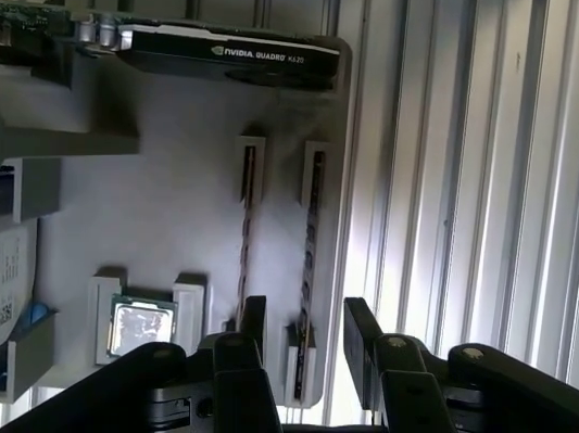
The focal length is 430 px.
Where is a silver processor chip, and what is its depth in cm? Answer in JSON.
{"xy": [141, 321], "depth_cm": 23.8}
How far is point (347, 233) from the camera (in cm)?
25.2
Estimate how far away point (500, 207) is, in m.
0.252
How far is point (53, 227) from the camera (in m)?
0.244
